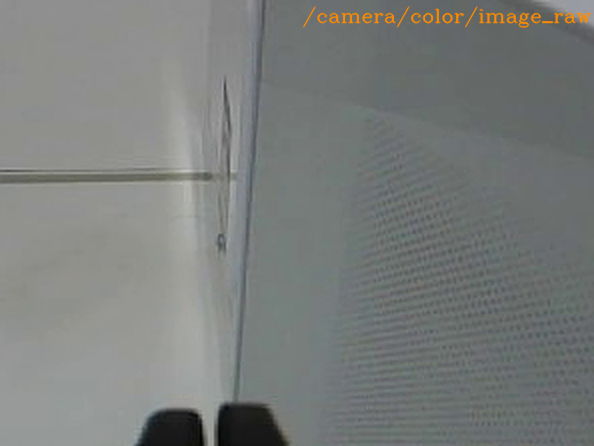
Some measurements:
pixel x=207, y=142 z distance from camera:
23.2 inches.
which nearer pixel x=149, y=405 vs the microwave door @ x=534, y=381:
The microwave door @ x=534, y=381.
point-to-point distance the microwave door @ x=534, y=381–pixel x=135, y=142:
15.9 inches.
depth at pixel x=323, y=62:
9.7 inches.
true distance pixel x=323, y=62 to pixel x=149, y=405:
9.1 inches.
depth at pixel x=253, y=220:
11.8 inches.
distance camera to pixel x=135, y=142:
23.4 inches.
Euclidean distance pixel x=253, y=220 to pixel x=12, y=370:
7.7 inches.
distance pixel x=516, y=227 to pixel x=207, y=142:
15.3 inches.
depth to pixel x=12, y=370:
17.3 inches.
